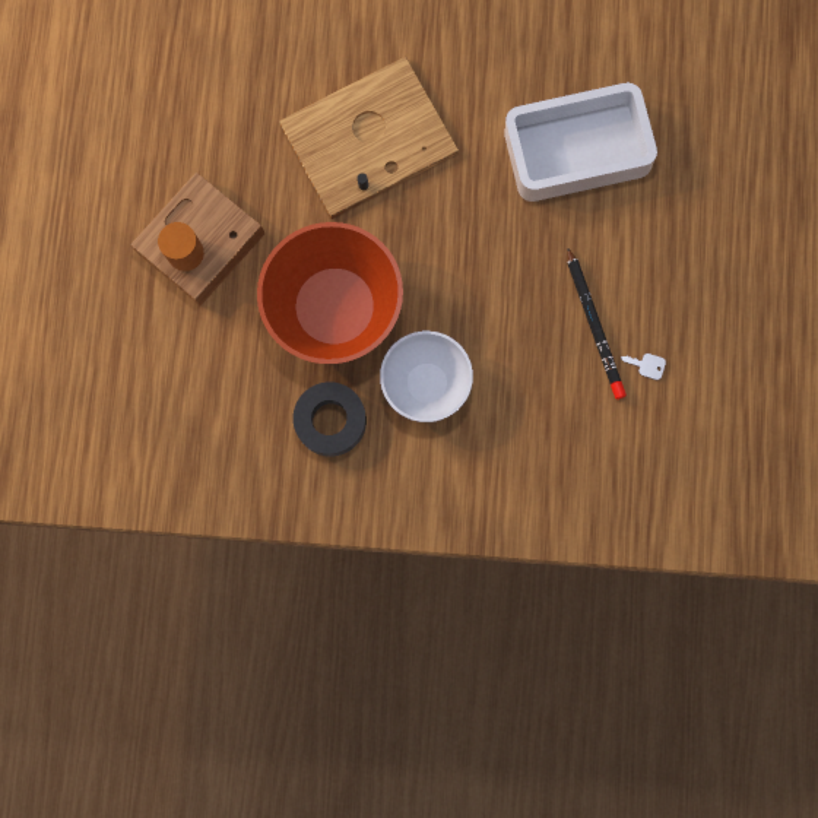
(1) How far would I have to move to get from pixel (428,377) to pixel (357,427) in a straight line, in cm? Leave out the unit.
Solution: 8.1
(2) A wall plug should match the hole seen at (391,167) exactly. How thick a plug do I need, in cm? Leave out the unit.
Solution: 1.2
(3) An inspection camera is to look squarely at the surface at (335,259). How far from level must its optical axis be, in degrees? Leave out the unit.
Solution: 31
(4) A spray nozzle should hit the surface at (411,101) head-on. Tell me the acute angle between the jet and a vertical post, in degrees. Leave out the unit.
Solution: 0
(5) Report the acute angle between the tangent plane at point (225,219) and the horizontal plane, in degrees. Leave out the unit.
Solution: 0
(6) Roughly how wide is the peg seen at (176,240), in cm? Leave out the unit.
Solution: 3.4
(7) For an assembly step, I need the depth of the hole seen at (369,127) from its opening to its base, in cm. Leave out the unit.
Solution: 0.5
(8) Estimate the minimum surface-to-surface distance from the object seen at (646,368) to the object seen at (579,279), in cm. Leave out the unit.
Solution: 0.8
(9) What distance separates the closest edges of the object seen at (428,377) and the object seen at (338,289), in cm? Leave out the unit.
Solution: 1.2
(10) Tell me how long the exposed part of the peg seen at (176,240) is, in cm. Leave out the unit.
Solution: 3.9
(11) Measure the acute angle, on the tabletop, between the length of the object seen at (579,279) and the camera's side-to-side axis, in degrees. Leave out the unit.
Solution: 72
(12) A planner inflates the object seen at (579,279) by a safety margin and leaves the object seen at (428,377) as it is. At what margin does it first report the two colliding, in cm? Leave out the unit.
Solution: 11.8
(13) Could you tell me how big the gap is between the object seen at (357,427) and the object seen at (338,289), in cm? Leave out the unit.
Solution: 2.2
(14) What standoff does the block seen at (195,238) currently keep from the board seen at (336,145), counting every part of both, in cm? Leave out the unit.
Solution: 6.0
